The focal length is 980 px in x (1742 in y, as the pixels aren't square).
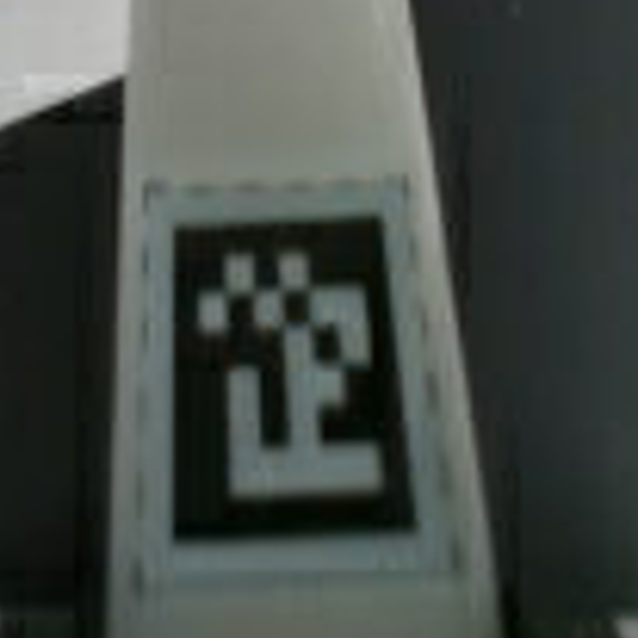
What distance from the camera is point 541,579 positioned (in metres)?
0.359

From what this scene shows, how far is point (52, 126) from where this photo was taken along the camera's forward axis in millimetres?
243

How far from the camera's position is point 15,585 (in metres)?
0.308

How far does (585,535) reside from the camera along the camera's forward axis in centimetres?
35.3

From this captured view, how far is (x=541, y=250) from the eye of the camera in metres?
0.294

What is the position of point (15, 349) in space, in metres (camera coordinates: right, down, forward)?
(-0.085, 0.005, 0.270)

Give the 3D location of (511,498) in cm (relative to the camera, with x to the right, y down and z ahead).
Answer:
(6.3, 3.3, 33.8)

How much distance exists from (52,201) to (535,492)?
174mm

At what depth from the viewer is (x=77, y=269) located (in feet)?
0.864

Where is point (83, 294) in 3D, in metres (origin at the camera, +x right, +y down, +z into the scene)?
(-0.065, -0.004, 0.267)

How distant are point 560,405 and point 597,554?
5.1 centimetres

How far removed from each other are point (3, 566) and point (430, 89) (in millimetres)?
156

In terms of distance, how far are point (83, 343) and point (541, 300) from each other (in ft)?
0.448

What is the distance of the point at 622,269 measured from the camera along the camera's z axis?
304mm

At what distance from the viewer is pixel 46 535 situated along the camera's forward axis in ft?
0.992

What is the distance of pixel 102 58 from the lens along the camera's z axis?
206 millimetres
